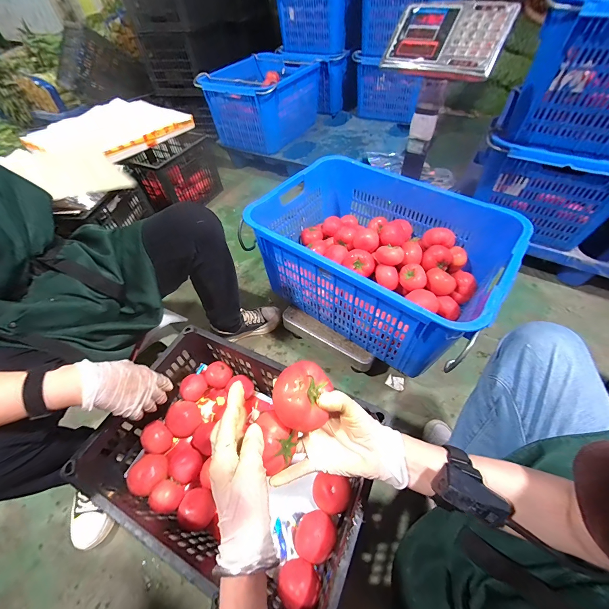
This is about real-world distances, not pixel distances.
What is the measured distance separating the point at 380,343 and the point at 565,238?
2.411 ft

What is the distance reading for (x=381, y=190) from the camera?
0.907 m

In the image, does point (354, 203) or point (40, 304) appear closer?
point (40, 304)

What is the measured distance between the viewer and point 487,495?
0.981ft

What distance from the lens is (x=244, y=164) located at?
1883 millimetres

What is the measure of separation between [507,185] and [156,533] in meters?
1.257

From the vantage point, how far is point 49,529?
2.611 ft

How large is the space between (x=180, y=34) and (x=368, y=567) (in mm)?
2638

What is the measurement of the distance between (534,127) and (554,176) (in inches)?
5.90

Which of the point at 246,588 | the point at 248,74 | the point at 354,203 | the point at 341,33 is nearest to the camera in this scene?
the point at 246,588

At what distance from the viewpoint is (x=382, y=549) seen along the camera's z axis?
645 millimetres

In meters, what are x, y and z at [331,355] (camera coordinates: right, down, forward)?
(0.092, 0.176, 0.968)

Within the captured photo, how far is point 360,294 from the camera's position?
64.5 cm

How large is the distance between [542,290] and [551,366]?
781mm

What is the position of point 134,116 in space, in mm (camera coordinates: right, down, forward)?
(-934, -1036, 1557)

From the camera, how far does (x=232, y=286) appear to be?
31.47 inches

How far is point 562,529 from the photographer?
0.299 m

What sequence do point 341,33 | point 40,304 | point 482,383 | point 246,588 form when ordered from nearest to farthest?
point 246,588 → point 482,383 → point 40,304 → point 341,33

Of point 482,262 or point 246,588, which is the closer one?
point 246,588

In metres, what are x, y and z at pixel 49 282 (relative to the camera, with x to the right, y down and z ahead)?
(-0.561, -0.047, 0.622)

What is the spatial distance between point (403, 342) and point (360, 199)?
55.1 centimetres

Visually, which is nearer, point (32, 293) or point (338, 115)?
point (32, 293)

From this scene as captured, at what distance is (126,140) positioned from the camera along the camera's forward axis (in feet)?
4.509
